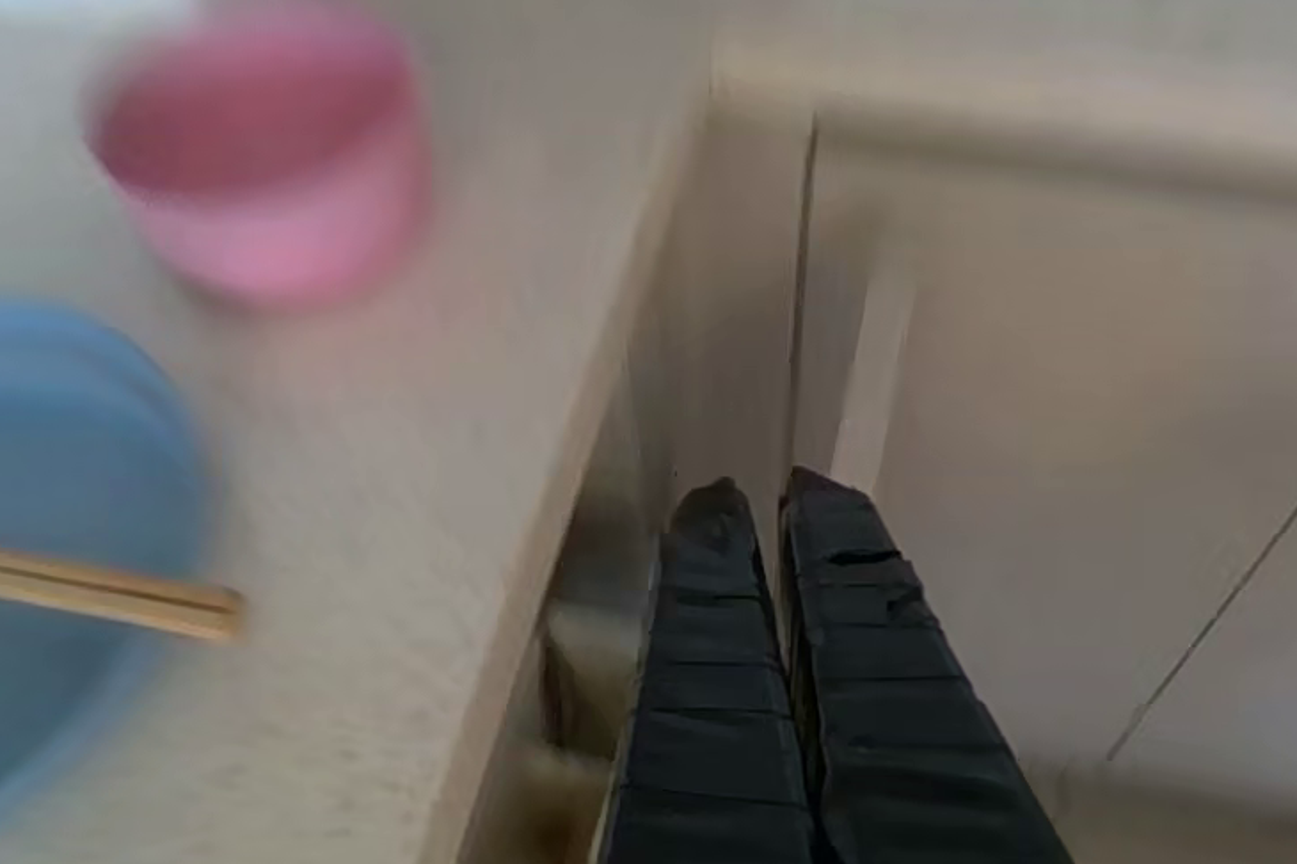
Operator: To pick up the small pink bowl at (262,150), how wide is it across? In cm, please.
Robot: Close to 10.7 centimeters.
Operator: Checking: how far is the small pink bowl at (262,150) from my camera right now? In cm, please.
Robot: About 45.4 centimeters from the camera.
